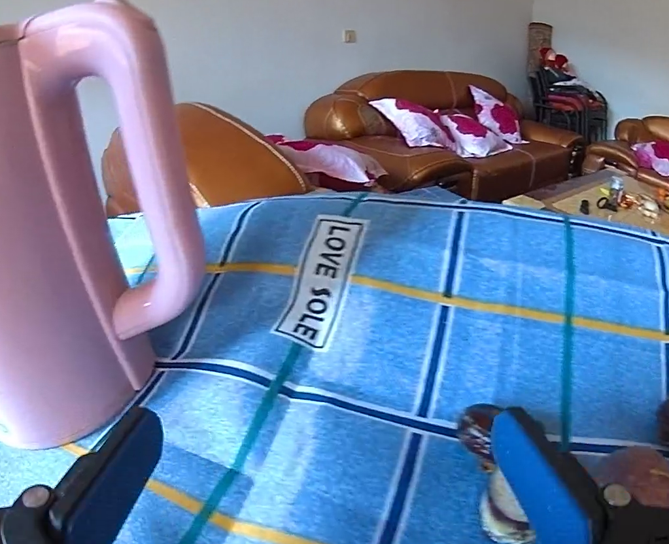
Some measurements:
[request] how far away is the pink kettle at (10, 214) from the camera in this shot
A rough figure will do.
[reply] approx. 13 cm
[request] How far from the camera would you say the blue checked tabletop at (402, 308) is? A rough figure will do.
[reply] approx. 23 cm
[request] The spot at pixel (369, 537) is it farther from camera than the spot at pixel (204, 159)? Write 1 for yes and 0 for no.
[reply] 0
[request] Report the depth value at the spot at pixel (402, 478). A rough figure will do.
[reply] approx. 16 cm
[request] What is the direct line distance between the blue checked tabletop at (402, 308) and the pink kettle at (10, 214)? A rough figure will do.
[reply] approx. 21 cm
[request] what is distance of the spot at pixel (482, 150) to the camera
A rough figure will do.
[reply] approx. 217 cm
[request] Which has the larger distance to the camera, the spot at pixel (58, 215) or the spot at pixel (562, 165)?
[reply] the spot at pixel (562, 165)
